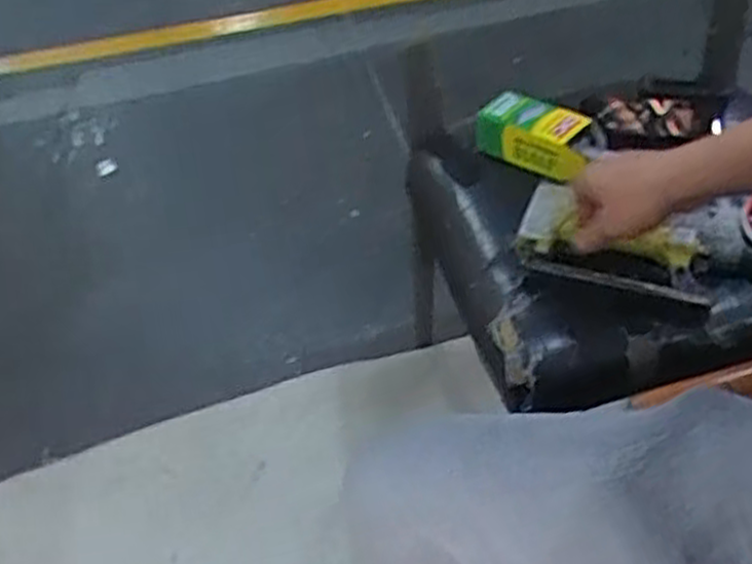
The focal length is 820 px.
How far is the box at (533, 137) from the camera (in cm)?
92.5
